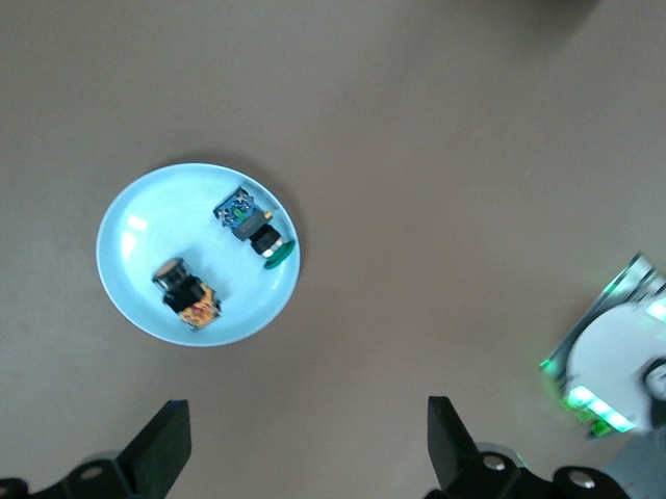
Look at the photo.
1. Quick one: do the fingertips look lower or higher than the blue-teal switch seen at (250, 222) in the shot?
lower
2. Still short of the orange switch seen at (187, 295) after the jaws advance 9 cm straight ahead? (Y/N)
Y
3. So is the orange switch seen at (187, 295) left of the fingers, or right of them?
left
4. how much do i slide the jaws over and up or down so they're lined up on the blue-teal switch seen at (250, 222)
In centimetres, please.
left by 6.9; up by 7.2
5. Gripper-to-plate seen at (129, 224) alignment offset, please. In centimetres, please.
left by 18.4; up by 7.2
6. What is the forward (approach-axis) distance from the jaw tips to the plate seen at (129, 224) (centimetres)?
21.8
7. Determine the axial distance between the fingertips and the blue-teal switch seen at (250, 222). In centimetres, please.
21.3
